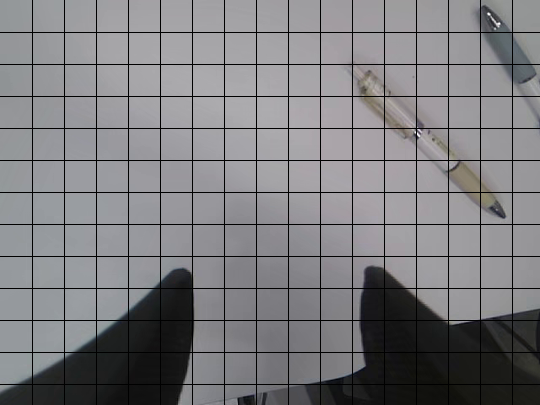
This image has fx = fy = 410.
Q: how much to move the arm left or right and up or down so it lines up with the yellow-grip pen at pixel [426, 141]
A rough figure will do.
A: Right by 10cm, then up by 0cm.
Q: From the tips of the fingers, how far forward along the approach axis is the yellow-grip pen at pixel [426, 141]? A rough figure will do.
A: 16cm.
